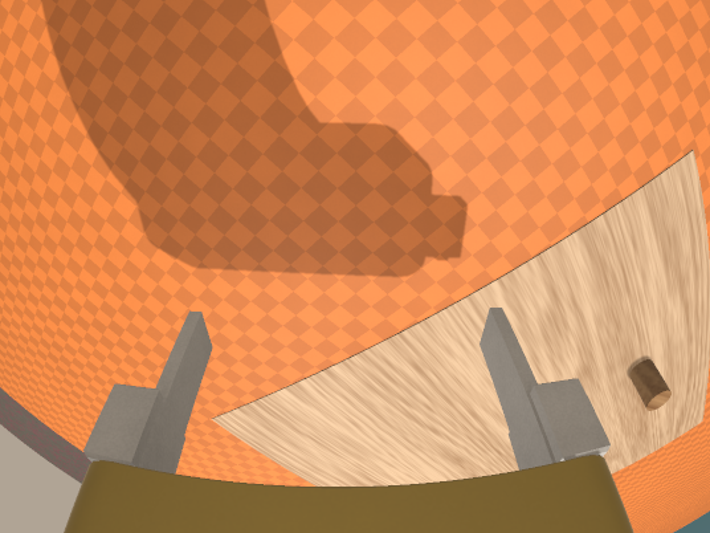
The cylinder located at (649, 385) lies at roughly 18.5 centimetres from the camera.
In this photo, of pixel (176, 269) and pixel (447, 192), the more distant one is pixel (176, 269).
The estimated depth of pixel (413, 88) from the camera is 12.9 centimetres.
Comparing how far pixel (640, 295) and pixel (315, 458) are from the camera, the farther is pixel (315, 458).
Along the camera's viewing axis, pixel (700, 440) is 27.5 centimetres out.
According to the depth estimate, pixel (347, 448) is 25.2 centimetres from the camera.
